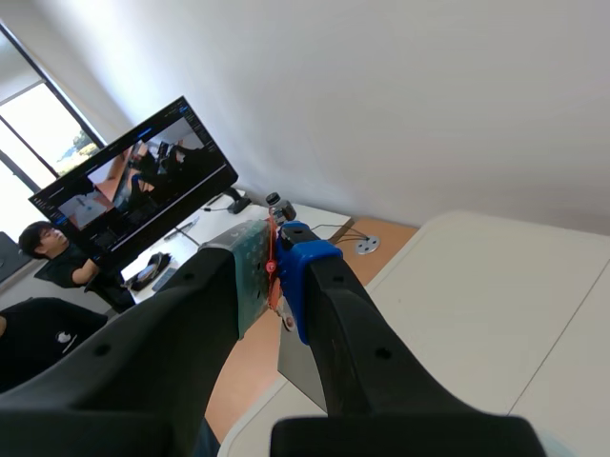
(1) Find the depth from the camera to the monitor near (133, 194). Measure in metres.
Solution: 1.317 metres
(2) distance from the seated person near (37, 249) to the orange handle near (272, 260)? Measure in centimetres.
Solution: 287.9 centimetres
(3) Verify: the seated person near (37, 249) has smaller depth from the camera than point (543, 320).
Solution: nope
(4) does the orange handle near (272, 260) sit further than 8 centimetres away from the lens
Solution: yep
